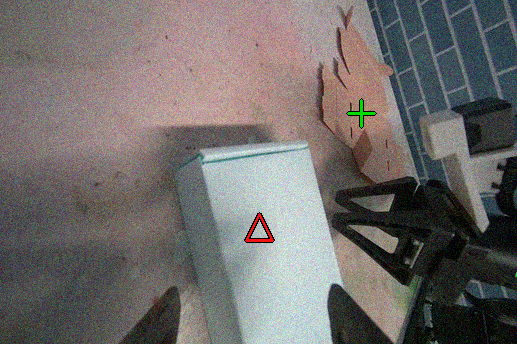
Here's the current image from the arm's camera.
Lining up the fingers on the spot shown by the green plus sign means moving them 20.0 cm right and 0.5 cm up.
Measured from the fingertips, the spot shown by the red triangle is 4.2 cm away.
